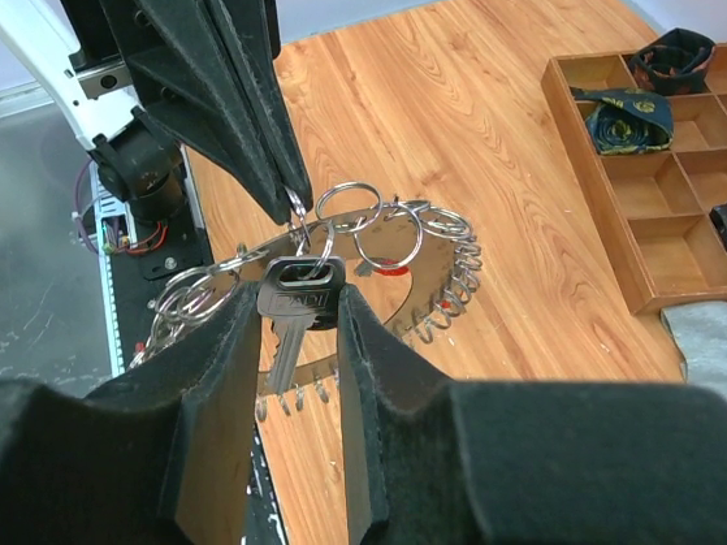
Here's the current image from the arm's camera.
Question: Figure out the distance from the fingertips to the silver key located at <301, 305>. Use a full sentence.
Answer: From the fingertips, the distance to the silver key located at <301, 305> comes to 4 millimeters.

